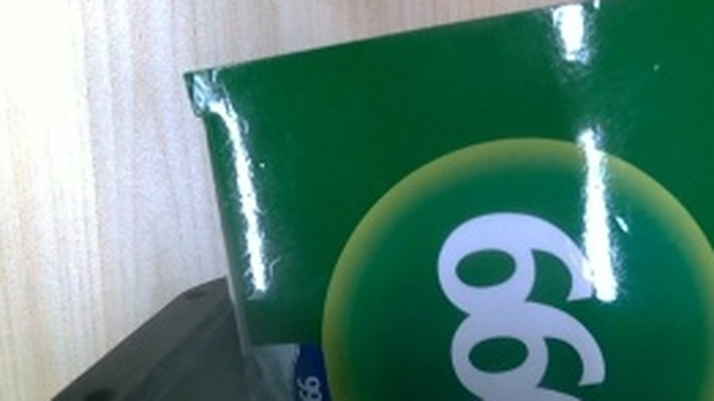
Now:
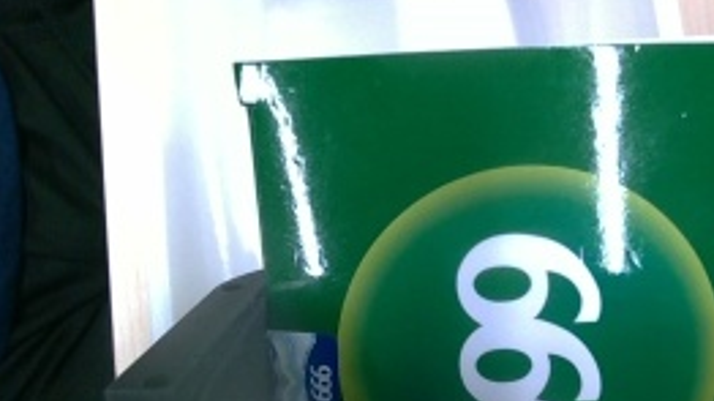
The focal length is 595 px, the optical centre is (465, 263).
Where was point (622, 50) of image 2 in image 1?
moved
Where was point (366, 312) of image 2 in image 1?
moved
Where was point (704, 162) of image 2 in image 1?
moved
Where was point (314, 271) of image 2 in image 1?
moved
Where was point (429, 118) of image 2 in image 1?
moved
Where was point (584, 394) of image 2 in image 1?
moved
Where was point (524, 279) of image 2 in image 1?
moved
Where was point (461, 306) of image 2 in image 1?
moved
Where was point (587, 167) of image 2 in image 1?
moved
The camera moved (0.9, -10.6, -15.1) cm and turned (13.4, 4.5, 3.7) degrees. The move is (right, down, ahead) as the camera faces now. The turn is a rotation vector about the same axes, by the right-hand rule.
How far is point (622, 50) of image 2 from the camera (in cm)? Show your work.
Match in image 1: it moved, so can't triangulate
Depth ≈ 7.5 cm
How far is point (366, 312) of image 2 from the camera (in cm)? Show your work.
Match in image 1: it moved, so can't triangulate
Depth ≈ 8.2 cm
